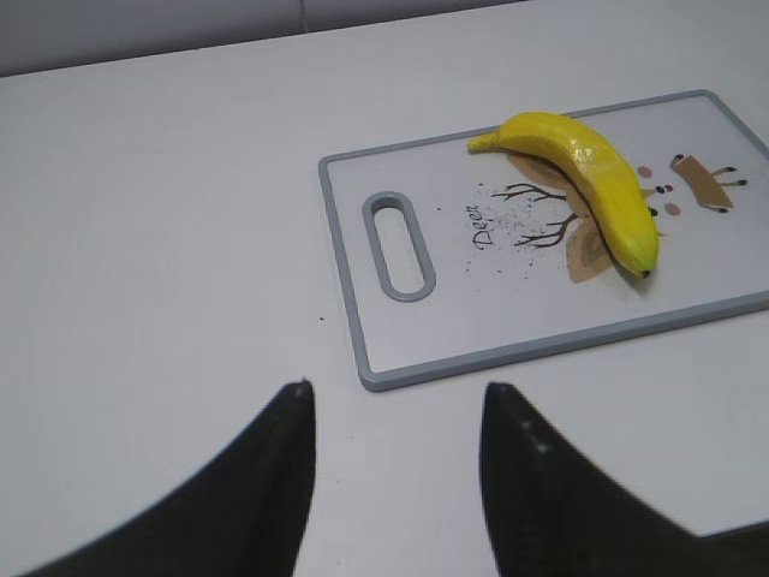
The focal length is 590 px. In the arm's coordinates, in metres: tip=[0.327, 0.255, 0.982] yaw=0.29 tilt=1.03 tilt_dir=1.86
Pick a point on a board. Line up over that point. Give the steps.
Board: pixel (481, 325)
Going straight down, the gripper lands: below the picture
Error right in the picture ≈ 0.059 m
Error up in the picture ≈ 0.168 m
Picture right, in the arm's axes = (cos(yaw), sin(yaw)) = (cos(0.29), sin(0.29)) = (0.958, 0.286)
Picture up, in the arm's axes = (-sin(yaw), cos(yaw)) = (-0.286, 0.958)
Move = error right · picture right + error up · picture up = 0.059 · (0.958, 0.286) + 0.168 · (-0.286, 0.958) = (0.008, 0.178) m
New position = tip + move = (0.327, 0.255) + (0.008, 0.178) = (0.335, 0.433) m
Length of the move = √(0.008² + 0.178²) = 0.178 m
Lined up before moving (within 0.02 m)? 0.178 ≥ 0.02, so no
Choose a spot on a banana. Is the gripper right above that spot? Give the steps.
Banana: pixel (595, 182)
Going straight down, the gripper lands: below the picture
Error right in the picture ≈ 0.148 m
Error up in the picture ≈ 0.276 m
Picture right, in the arm's axes = (cos(yaw), sin(yaw)) = (cos(0.29), sin(0.29)) = (0.958, 0.286)
Picture up, in the arm's axes = (-sin(yaw), cos(yaw)) = (-0.286, 0.958)
Move = error right · picture right + error up · picture up = 0.148 · (0.958, 0.286) + 0.276 · (-0.286, 0.958) = (0.063, 0.307) m
New position = tip + move = (0.327, 0.255) + (0.063, 0.307) = (0.390, 0.562) m
Length of the move = √(0.063² + 0.307²) = 0.313 m
Lined up (within 0.02 m)? 0.313 ≥ 0.02, so no
